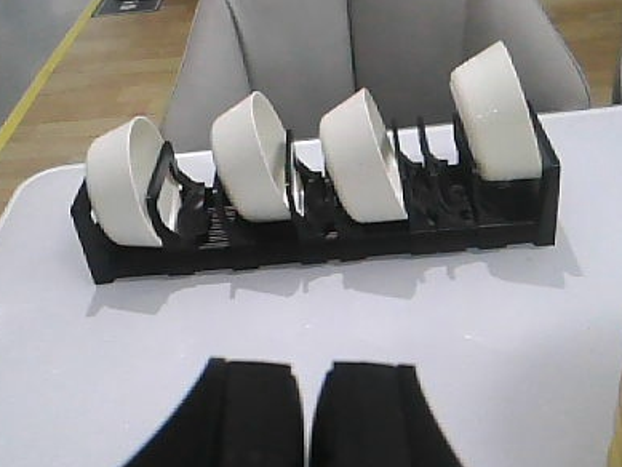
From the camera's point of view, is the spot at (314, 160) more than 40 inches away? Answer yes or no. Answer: No.
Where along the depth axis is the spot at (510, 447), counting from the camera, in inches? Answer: 19.7 inches.
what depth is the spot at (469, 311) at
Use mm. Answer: 609 millimeters.
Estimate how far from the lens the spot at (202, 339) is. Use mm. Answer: 615 millimeters.
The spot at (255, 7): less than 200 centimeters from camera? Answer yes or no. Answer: Yes.
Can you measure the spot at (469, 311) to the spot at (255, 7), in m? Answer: 0.488 meters.
